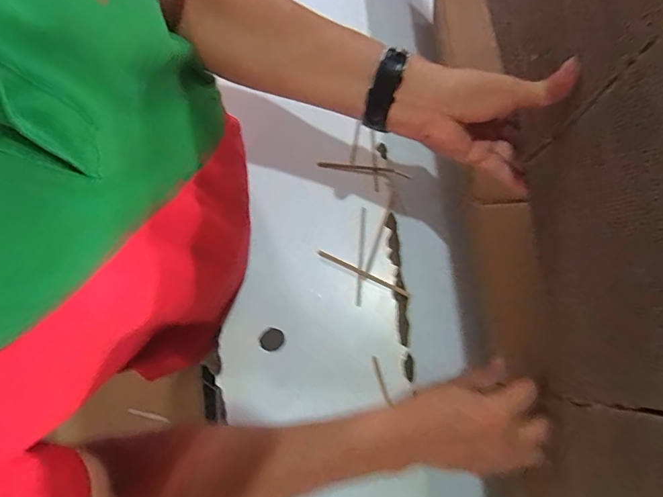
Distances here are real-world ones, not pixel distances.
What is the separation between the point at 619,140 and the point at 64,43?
32.7 cm

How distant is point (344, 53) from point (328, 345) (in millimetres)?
275

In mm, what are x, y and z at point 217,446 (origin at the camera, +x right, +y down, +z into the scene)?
(-86, 148, 318)

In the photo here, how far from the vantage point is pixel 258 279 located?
17.68 inches

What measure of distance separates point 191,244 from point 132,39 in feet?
0.419

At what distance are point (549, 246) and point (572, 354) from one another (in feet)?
0.298

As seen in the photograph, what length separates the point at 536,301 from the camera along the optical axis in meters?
0.392

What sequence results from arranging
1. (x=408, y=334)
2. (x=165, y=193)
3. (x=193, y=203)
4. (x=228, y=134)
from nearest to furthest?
1. (x=165, y=193)
2. (x=193, y=203)
3. (x=228, y=134)
4. (x=408, y=334)

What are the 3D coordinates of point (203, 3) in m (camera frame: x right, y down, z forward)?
(-0.097, -0.185, 0.321)

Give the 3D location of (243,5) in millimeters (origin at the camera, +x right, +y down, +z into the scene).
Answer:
(-65, -179, 314)

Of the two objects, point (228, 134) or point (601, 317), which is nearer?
point (601, 317)

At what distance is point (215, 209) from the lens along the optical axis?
1.069ft

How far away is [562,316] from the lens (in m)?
0.351

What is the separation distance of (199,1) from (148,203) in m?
0.173

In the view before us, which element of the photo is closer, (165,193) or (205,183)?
(165,193)

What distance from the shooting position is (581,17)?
0.312 meters

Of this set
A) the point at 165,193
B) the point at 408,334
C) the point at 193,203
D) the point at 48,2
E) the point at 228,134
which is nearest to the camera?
the point at 48,2

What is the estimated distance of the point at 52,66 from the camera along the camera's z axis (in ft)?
0.593

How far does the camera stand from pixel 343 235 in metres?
0.460

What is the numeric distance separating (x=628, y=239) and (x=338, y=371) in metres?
0.277

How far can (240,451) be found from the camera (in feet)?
1.035

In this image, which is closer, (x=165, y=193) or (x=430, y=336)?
(x=165, y=193)

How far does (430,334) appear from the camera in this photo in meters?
0.473
